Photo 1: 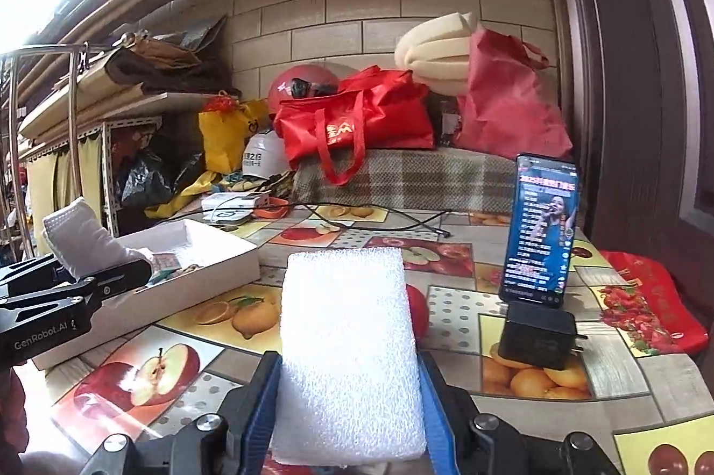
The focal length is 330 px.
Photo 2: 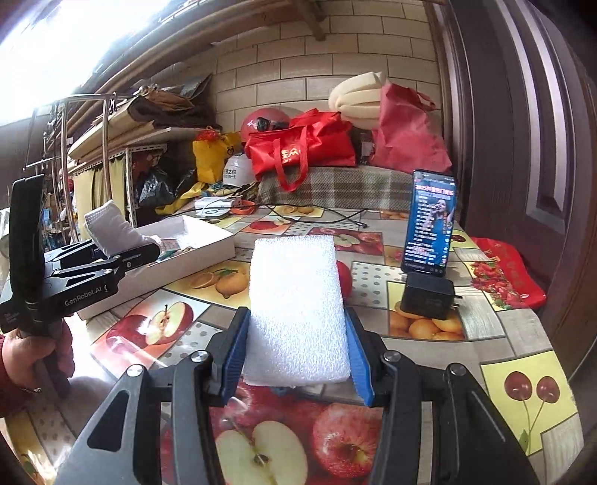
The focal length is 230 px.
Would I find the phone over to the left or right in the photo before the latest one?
right
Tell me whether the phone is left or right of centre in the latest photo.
right
